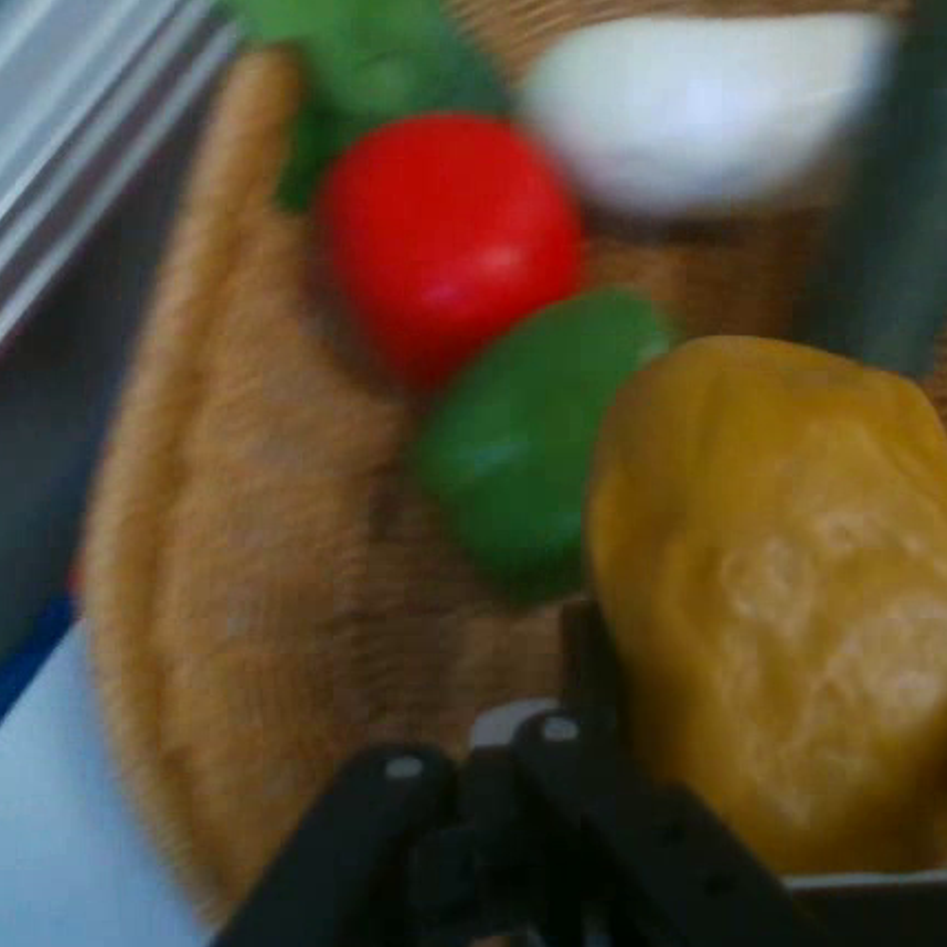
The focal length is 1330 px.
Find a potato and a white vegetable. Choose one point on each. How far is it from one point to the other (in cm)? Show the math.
Potato: pixel (791, 599), depth ≈ 15.5 cm
White vegetable: pixel (703, 111), depth ≈ 36.6 cm
Gap across the image ≈ 11.0 cm
Depth gap = 36.6 - 15.5 = 21.1 cm
Total distance = √(gap across the image² + depth gap²) = √(11.0² + 21.1²) = 23.8 cm
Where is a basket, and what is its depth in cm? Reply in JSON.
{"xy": [261, 572], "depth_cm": 35.7}
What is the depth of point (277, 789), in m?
0.325
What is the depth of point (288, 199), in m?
0.383
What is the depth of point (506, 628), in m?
0.366
